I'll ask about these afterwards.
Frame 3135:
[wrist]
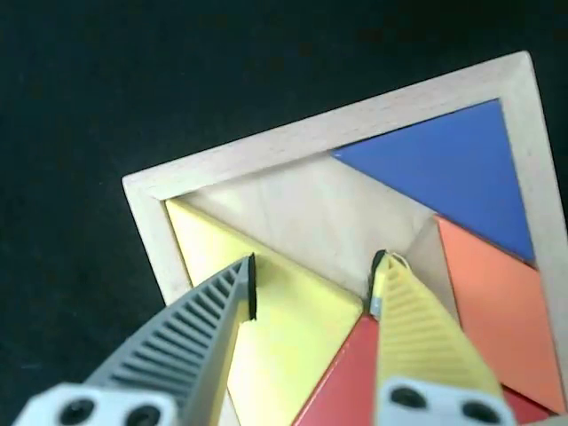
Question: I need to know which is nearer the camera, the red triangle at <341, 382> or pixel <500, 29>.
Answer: Pixel <500, 29>.

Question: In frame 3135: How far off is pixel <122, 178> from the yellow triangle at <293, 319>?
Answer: 0.074 m.

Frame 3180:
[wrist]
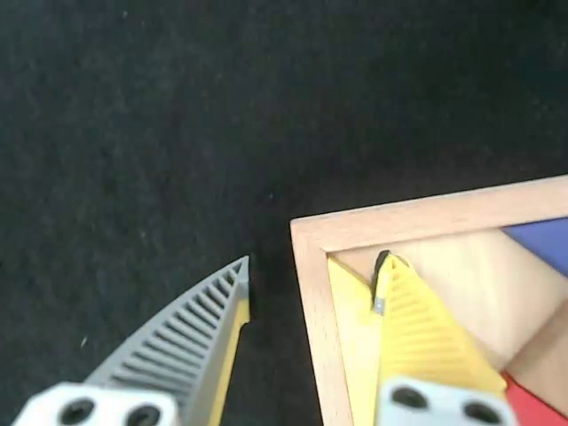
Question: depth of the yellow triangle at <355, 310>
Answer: 0.124 m.

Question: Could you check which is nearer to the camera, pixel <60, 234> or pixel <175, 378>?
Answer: Pixel <175, 378>.

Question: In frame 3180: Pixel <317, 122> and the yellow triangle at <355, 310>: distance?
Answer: 0.059 m.

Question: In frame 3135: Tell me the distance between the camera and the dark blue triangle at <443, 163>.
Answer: 0.126 m.

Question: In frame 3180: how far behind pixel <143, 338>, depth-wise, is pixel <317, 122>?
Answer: 0.032 m.

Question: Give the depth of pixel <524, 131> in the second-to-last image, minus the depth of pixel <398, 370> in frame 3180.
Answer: 0.040 m.

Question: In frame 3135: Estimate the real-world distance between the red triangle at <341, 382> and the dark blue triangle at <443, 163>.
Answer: 0.081 m.

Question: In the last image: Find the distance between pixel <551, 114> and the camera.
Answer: 0.122 m.

